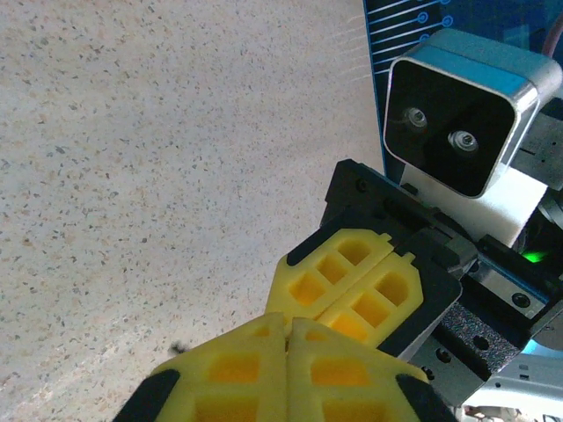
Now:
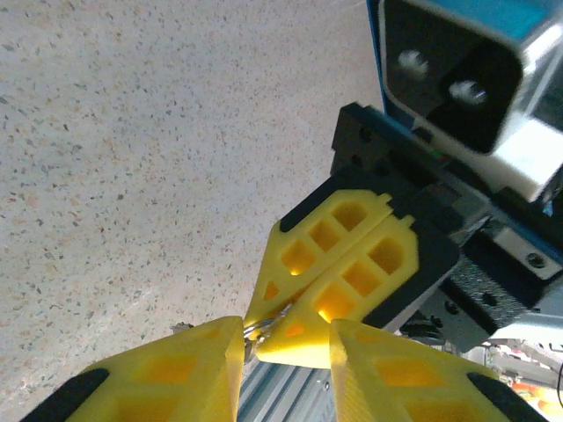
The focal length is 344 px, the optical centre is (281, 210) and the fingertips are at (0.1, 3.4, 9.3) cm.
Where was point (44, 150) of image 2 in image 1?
[86, 195]
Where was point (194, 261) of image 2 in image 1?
[202, 305]
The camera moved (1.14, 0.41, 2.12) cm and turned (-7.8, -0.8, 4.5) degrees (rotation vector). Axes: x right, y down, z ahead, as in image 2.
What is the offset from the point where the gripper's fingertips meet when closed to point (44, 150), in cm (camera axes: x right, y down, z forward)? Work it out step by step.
Match in image 1: (86, 195)
Lens distortion: small
With the camera's turn undone = (86, 195) rotated by (7.8, 0.8, -4.5) degrees = (88, 163)
Parallax in x = 88 - 44 = 44 px
Pixels from centre = 88 - 281 = -193 px
Depth = (focal length · move right - pixels from centre · move ahead) / parallax = (344 · 1.14 - (-193) · 2.12) / 44 = (392.16 - (-409.16)) / 44 = 801.32 / 44 = 18.2 cm
Right of the camera ≈ -12.7 cm
Down from the camera ≈ -3.2 cm
Offset = (right, down, depth) - fingertips = (-12.7, -3.2, 18.2) - (0.1, 3.4, 9.3) = (-12.8, -6.6, 8.9) cm
Between the fingers? no
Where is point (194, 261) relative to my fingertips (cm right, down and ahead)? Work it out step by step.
Match in image 1: (202, 305)
Lens distortion: small
With the camera's turn undone = (202, 305) rotated by (7.8, 0.8, -4.5) degrees = (215, 261)
Parallax in x = 215 - 194 = 21 px
Pixels from centre = 215 - 281 = -66 px
Depth = (focal length · move right - pixels from centre · move ahead) / parallax = (344 · 1.14 - (-66) · 2.12) / 21 = (392.16 - (-139.92)) / 21 = 532.08 / 21 = 25.3 cm
Right of the camera = (x - centre x) · depth / focal length = (194 - 281) · 25.3 / 344 = -6.4 cm
Down from the camera = (y - centre y) · depth / focal length = (261 - 210) · 25.3 / 344 = 3.8 cm
Offset = (right, down, depth) - fingertips = (-6.4, 3.8, 25.3) - (0.1, 3.4, 9.3) = (-6.5, 0.4, 16.0) cm
Between the fingers? no
